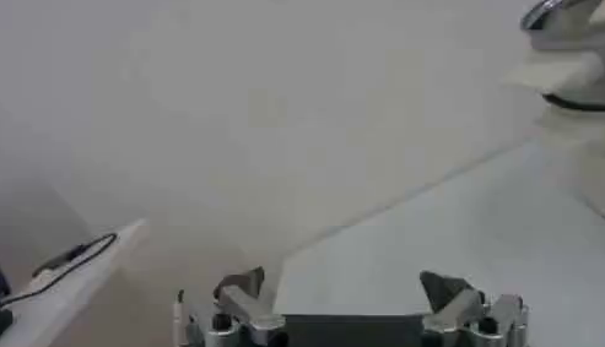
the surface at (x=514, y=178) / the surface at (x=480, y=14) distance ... 25 cm.
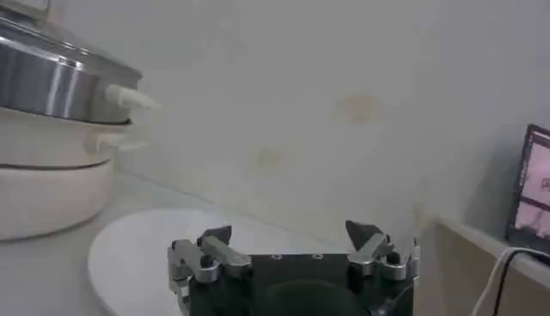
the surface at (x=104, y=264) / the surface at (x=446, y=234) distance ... 64 cm.
